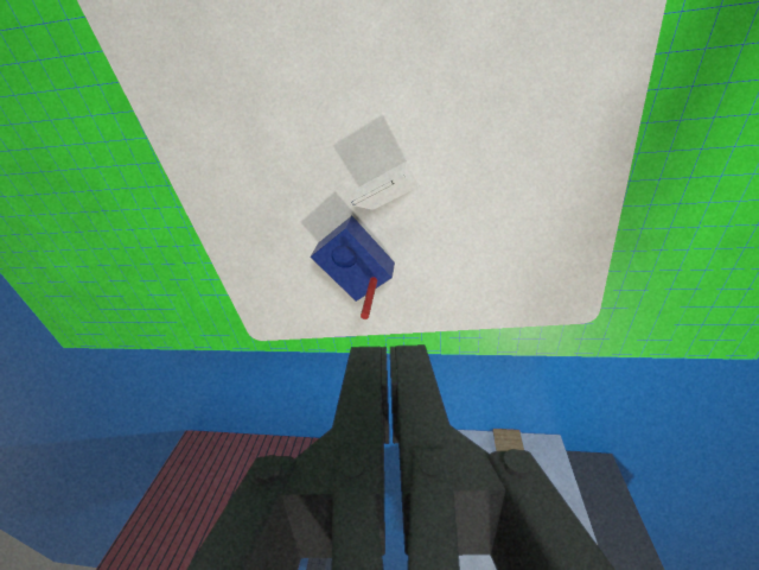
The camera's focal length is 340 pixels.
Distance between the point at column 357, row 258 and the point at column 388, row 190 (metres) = 0.07
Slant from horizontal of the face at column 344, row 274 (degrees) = 0
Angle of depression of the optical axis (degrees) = 55
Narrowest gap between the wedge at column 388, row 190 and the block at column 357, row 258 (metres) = 0.02
